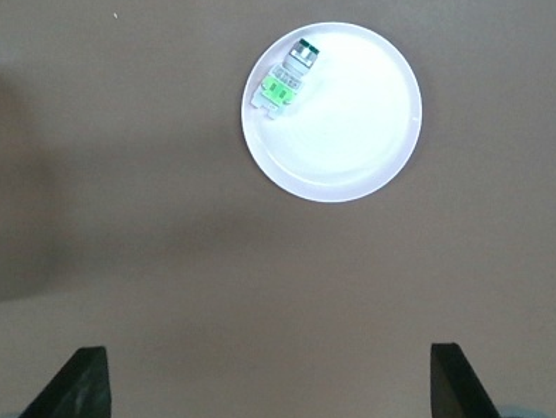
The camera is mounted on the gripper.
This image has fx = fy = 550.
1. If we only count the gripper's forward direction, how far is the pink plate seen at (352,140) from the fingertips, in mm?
420mm.
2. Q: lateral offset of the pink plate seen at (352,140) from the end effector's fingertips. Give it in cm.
6.3cm to the right.
